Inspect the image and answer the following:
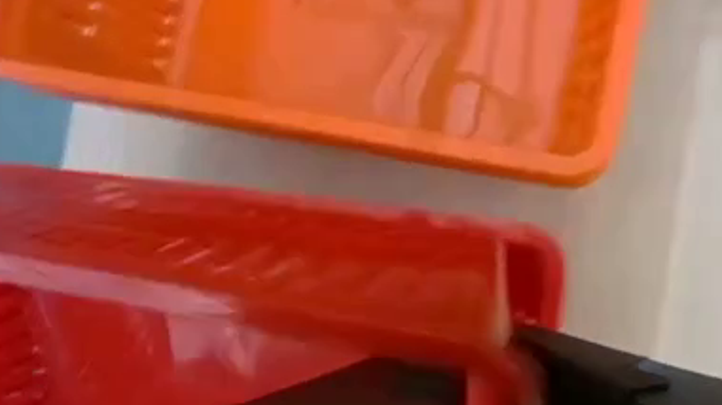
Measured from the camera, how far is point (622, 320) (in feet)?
1.011

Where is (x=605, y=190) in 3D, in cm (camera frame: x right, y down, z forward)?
(13.4, -0.7, 32.6)

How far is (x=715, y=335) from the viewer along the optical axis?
0.290 meters

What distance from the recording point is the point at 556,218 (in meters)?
0.333

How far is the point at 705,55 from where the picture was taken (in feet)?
1.076

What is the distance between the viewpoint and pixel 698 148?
0.315 metres

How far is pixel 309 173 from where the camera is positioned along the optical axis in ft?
1.185

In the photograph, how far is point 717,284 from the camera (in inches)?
11.59

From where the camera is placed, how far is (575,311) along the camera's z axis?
0.319 meters

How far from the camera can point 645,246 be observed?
31.1cm
